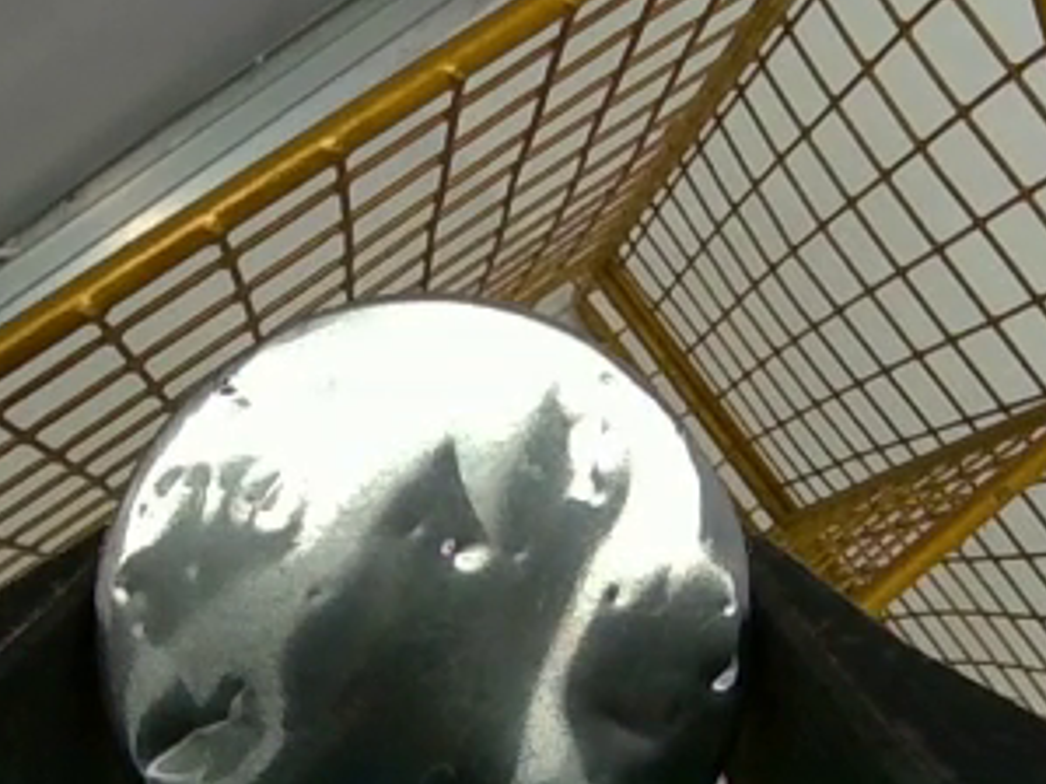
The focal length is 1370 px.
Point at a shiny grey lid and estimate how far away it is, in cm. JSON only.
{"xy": [421, 575], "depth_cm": 11.3}
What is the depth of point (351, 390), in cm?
11.2
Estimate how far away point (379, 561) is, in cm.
11.3
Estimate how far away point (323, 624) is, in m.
0.11
